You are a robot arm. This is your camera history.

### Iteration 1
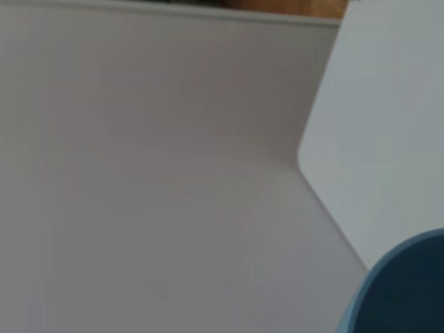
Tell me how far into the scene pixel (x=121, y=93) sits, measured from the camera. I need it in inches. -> about 31.2 inches
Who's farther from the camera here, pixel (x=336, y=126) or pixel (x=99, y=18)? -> pixel (x=99, y=18)
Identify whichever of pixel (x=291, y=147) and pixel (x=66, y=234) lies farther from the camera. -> pixel (x=291, y=147)

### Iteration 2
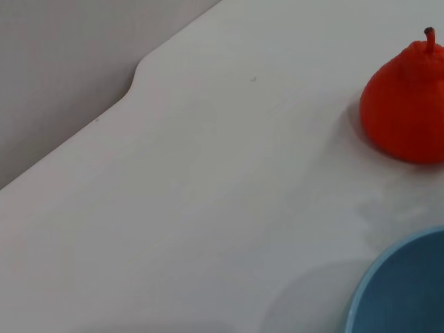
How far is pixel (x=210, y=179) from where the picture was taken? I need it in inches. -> about 12.8 inches
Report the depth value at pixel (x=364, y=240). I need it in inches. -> about 11.6 inches
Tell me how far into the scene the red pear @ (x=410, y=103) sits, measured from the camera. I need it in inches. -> about 12.3 inches
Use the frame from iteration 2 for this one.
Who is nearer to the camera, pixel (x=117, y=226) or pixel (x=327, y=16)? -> pixel (x=117, y=226)
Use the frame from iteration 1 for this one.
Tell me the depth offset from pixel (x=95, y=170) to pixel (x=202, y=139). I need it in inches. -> about 4.2 inches
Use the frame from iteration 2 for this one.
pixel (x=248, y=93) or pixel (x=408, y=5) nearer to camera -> pixel (x=248, y=93)
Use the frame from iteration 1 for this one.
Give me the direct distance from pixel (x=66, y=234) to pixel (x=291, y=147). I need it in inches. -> about 15.4 inches
